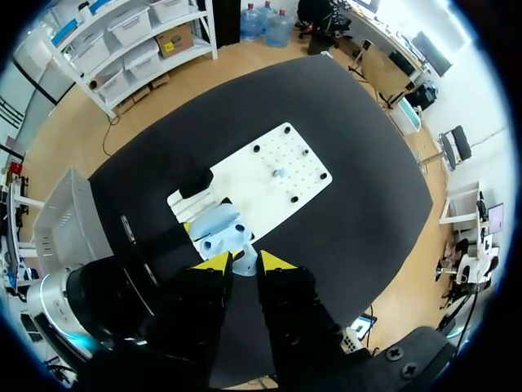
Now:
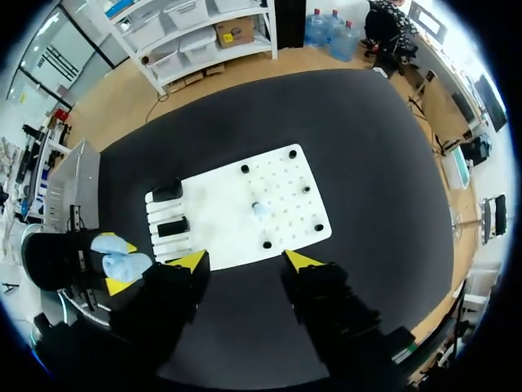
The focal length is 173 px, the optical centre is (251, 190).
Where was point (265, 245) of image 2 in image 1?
[293, 200]
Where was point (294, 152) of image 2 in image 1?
[288, 128]
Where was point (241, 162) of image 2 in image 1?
[250, 145]
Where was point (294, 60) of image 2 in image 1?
[233, 56]
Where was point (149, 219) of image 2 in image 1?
[180, 219]
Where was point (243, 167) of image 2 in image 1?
[255, 148]
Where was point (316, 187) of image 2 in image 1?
[311, 149]
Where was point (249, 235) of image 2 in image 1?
[277, 197]
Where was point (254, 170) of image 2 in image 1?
[262, 148]
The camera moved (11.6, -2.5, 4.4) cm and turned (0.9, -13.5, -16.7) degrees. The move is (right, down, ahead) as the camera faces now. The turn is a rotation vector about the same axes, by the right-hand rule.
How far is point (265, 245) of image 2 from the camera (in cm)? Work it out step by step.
Match in image 1: (293, 200)
Lens distortion: small
Corrected for the turn = (293, 200) rotated by (-0.9, 13.5, 16.7) degrees = (333, 223)
Parallax in x = 333 − 265 = 68 px
Pixels from centre = 333 − 251 = 82 px
Depth = (focal length × move right − pixels from centre × move ahead) / parallax = (173 × 11.6 − 82 × 4.4) / 68 = (2006.8 − 360.8) / 68 = 1646 / 68 = 24.2 cm
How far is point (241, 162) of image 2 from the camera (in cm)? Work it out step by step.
Match in image 1: (250, 145)
Lens distortion: small
Corrected for the turn = (250, 145) rotated by (-0.9, 13.5, 16.7) degrees = (304, 154)
Parallax in x = 304 − 241 = 63 px
Pixels from centre = 304 − 251 = 53 px
Depth = (focal length × move right − pixels from centre × move ahead) / parallax = (173 × 11.6 − 53 × 4.4) / 63 = (2006.8 − 233.2) / 63 = 1773.6 / 63 = 28.2 cm
